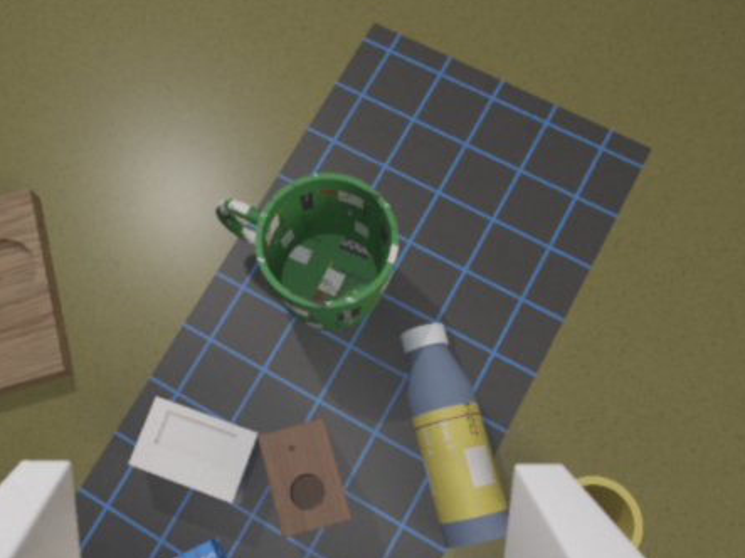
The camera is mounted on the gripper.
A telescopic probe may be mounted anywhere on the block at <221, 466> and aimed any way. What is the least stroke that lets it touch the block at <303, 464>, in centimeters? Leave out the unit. 0.5
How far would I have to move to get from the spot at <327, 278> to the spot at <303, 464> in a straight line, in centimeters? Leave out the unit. 15.1
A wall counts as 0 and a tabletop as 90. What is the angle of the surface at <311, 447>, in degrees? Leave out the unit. 90
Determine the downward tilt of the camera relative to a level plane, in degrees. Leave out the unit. 72
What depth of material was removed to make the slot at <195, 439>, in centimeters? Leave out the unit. 0.4
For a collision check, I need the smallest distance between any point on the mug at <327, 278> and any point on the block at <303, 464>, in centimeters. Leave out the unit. 6.4
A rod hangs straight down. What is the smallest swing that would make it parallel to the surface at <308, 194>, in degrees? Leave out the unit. 1
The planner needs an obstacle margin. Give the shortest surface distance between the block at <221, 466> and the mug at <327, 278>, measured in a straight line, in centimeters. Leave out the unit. 8.1
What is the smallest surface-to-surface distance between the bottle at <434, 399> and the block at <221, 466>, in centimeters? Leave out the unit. 10.1
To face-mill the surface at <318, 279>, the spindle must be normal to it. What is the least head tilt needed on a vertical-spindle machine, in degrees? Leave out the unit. 0
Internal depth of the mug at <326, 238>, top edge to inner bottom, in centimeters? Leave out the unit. 8.0
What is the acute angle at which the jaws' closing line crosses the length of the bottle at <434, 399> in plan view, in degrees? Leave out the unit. 77
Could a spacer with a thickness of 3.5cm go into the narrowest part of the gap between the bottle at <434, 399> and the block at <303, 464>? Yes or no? yes
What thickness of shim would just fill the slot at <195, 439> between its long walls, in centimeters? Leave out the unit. 2.3
